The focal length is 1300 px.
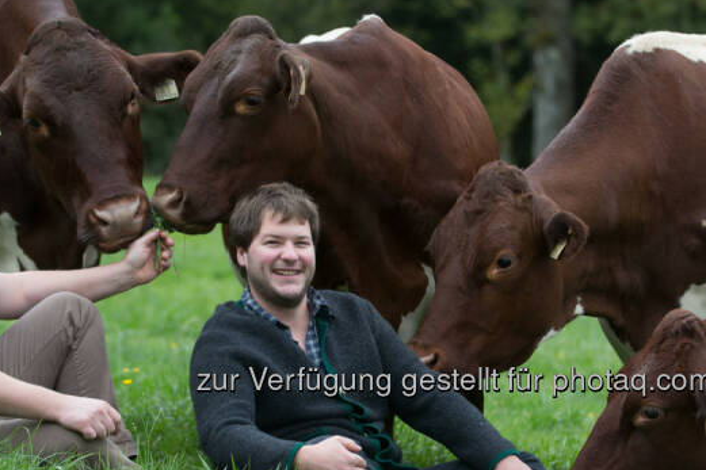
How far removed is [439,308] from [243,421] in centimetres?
118

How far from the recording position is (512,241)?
5685 millimetres

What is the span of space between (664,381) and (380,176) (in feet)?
7.26

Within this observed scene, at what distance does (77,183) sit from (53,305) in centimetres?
111

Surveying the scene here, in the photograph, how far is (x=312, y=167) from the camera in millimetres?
6505

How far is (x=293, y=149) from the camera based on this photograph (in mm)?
6354

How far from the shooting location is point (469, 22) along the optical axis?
34.3 meters

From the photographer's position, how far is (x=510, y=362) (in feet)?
19.4

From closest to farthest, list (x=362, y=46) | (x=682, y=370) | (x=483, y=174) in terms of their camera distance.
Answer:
(x=682, y=370), (x=483, y=174), (x=362, y=46)

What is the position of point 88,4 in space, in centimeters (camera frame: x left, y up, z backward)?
(730, 639, -3715)

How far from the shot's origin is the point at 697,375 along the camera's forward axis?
191 inches

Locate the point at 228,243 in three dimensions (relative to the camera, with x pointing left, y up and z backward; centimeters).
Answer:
(61, -4, -649)

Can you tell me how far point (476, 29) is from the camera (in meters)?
30.3

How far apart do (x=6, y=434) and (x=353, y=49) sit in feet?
9.44

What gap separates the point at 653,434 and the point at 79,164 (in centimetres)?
297

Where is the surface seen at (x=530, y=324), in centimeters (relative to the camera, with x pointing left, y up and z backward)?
(-81, -41, -587)

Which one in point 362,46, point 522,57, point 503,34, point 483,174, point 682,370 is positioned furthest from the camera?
point 522,57

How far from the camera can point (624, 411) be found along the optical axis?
16.4 feet

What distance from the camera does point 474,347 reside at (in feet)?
18.7

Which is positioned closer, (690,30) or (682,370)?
(682,370)

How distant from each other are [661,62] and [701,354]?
2288 mm

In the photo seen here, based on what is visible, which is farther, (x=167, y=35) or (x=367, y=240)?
(x=167, y=35)

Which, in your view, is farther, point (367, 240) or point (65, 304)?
point (367, 240)
